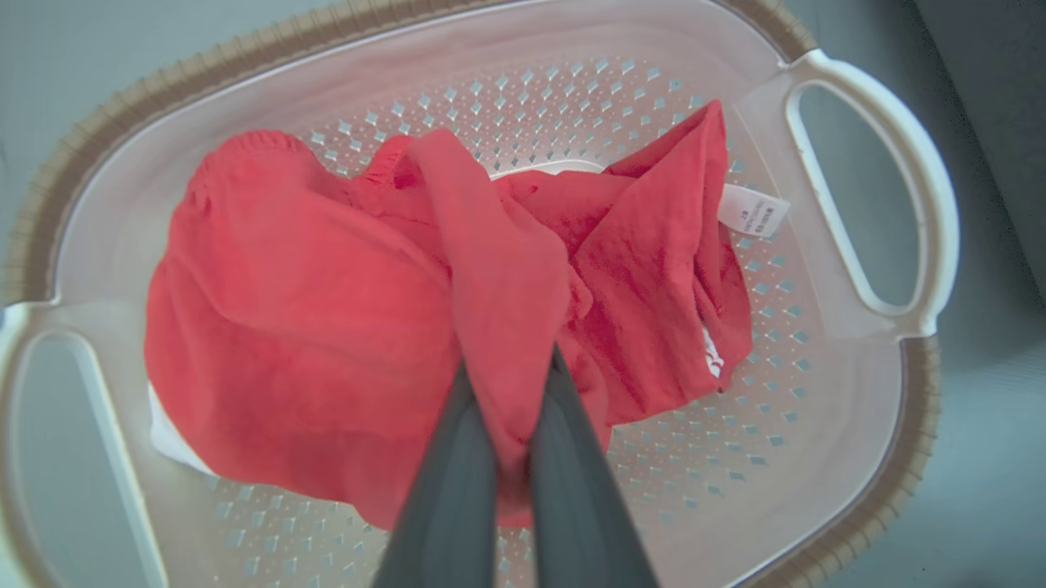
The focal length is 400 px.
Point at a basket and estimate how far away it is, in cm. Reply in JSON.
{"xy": [768, 474], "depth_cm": 16.7}
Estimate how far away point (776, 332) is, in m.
0.199
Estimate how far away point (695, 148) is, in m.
0.141
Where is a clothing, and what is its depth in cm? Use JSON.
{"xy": [299, 394], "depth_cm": 13.1}
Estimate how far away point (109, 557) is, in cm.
25.5
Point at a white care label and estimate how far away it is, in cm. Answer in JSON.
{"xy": [753, 211], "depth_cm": 18.9}
